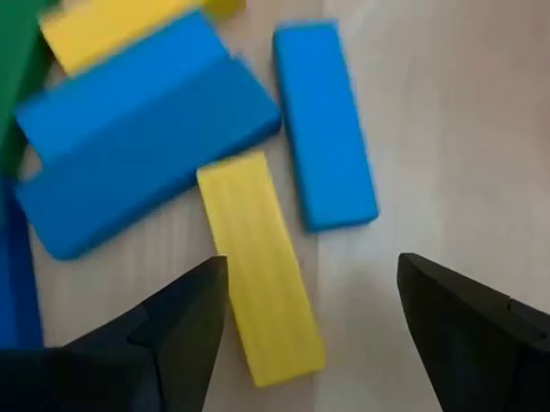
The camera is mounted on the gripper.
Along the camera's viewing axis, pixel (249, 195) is 12 centimeters out.
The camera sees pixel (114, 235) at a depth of 13 centimeters.
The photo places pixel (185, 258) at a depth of 13 centimeters.
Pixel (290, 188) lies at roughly 14 centimeters from the camera.
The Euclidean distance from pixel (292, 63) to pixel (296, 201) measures 5 centimeters.
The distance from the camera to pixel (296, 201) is 14 centimeters.
